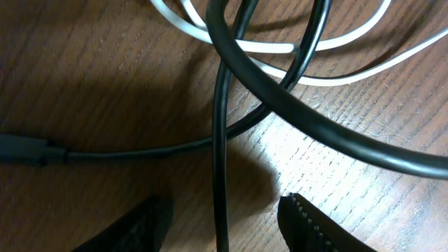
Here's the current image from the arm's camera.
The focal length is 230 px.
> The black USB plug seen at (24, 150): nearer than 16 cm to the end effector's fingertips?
yes
